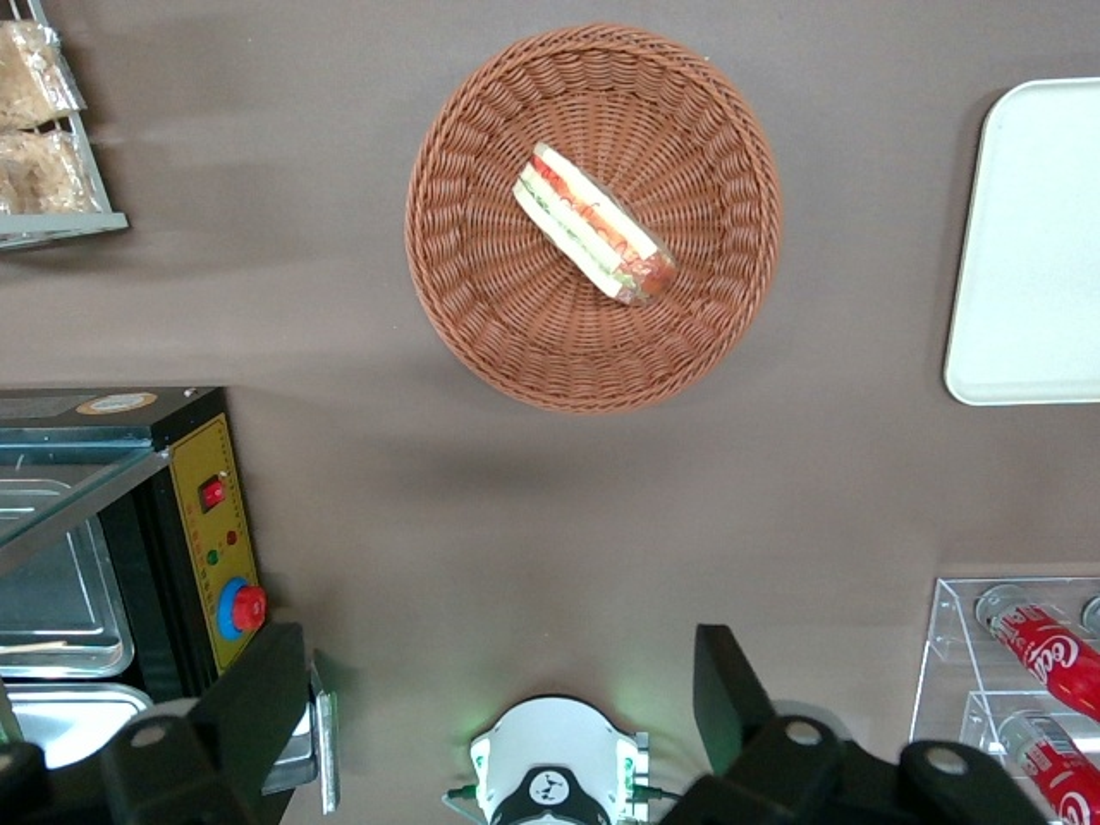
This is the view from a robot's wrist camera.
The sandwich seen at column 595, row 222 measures 50 millimetres across.
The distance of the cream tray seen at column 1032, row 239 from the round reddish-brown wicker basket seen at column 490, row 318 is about 466 millimetres.
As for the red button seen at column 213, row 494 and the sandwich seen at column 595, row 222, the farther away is the red button.
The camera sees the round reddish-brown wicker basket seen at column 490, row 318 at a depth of 585 millimetres.
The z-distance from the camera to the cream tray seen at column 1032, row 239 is 561 millimetres.
